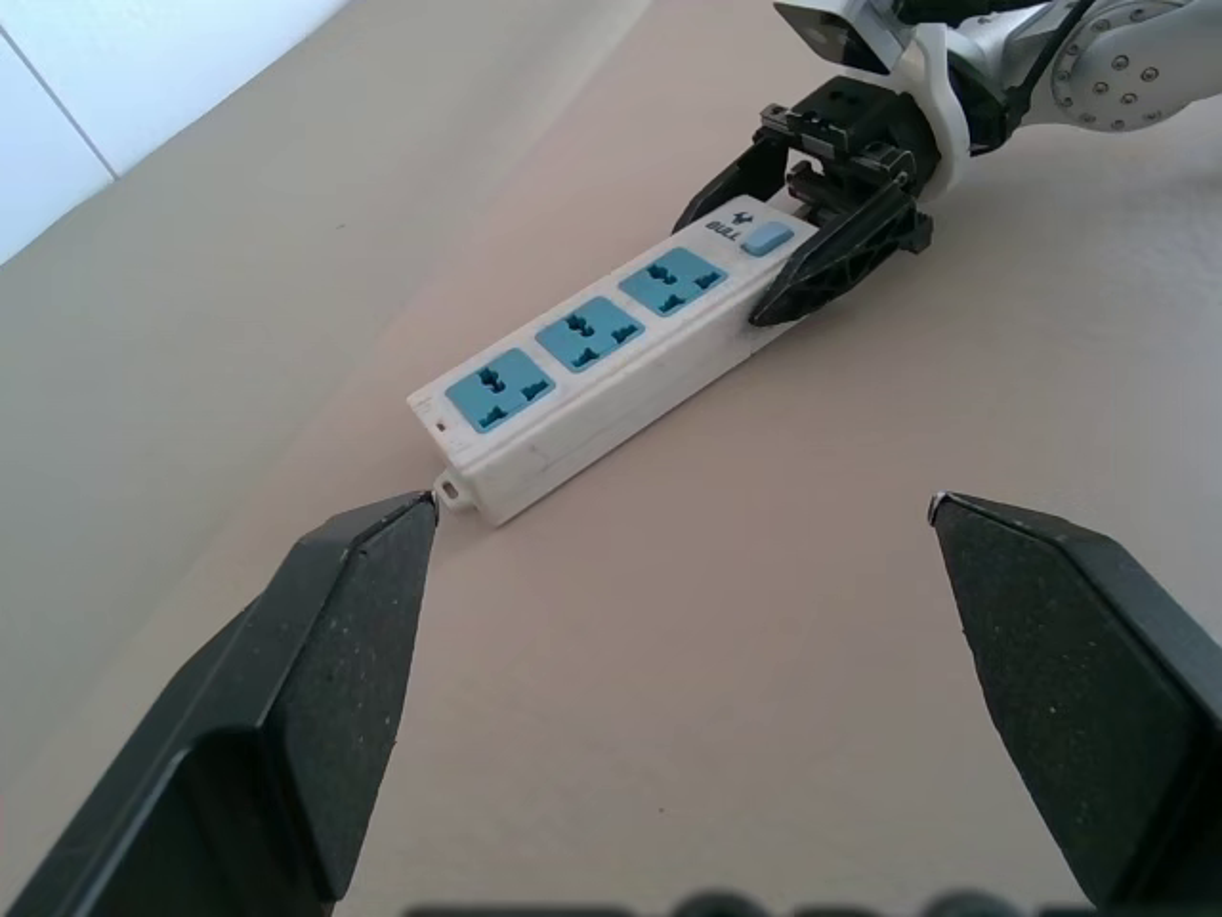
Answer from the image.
> Reading the picture upward from its lower edge, which comes last, the pale blue rounded switch or the power strip?
the pale blue rounded switch
> Viewed from the camera, which direction does the power strip move if it trades places with the pale blue rounded switch: left or right?
right
> If the photo were cut vertically halfway between the power strip and the pale blue rounded switch, would the power strip be on the right or left piece?
left
